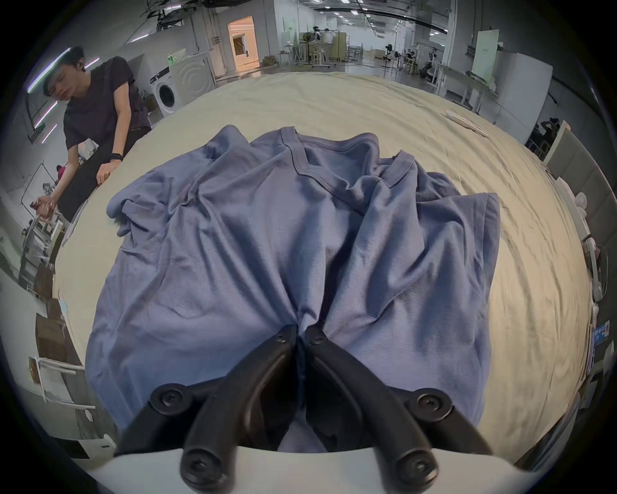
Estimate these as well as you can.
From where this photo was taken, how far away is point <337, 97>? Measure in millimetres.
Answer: About 330 millimetres
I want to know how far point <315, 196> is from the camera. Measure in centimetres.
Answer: About 15.7 centimetres
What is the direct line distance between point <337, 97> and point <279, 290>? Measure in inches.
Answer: About 17.4 inches
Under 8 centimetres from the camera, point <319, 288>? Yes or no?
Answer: No
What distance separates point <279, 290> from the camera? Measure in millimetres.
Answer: About 120 millimetres
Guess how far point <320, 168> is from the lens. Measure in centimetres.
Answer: About 17.3 centimetres
